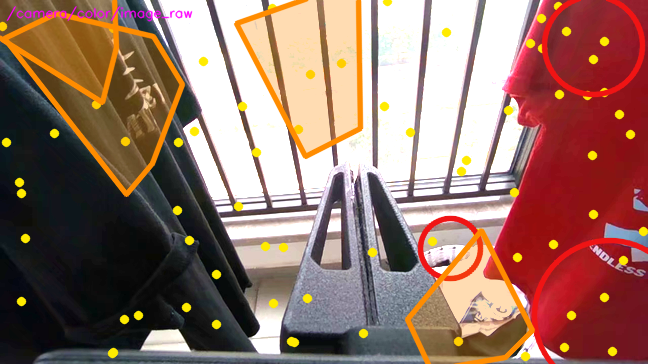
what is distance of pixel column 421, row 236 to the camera about 119.6 cm
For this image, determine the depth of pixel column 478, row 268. about 93.2 cm
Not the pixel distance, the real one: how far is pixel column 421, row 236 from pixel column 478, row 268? about 28.2 cm
